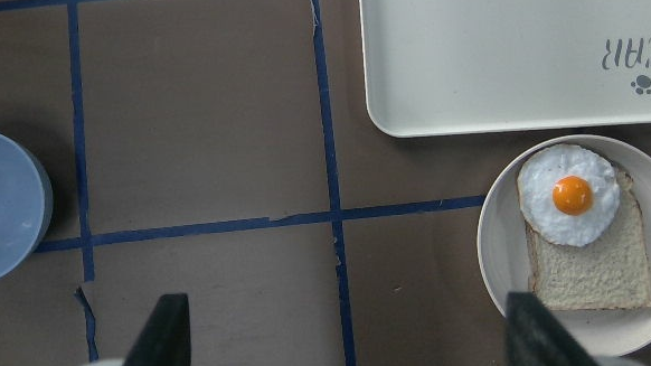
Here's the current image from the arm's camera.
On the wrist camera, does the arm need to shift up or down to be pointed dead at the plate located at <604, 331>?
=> Down, in the camera frame.
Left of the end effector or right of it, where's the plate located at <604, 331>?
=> The answer is right.
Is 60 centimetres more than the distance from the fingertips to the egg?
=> Yes
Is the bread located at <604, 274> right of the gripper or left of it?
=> Right, I think.
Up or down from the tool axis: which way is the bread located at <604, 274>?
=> The gripper should go down.
